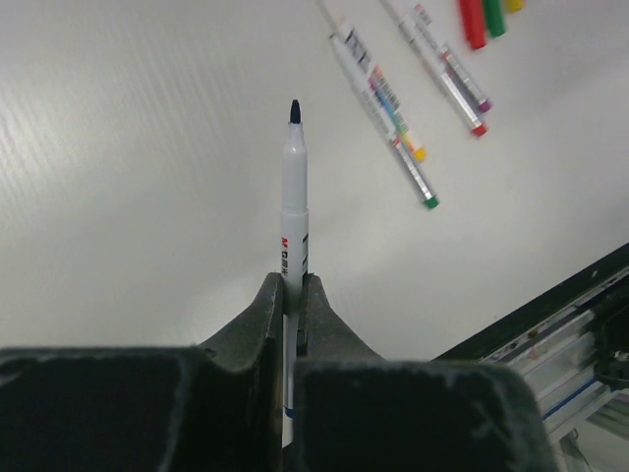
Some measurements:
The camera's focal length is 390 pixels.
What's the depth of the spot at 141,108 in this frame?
around 20.4 centimeters
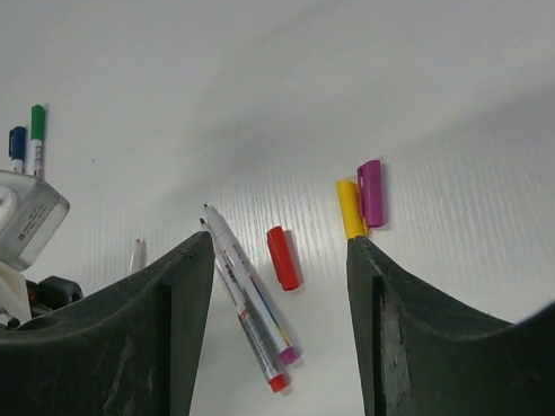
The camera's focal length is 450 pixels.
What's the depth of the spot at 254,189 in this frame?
around 32.4 centimeters
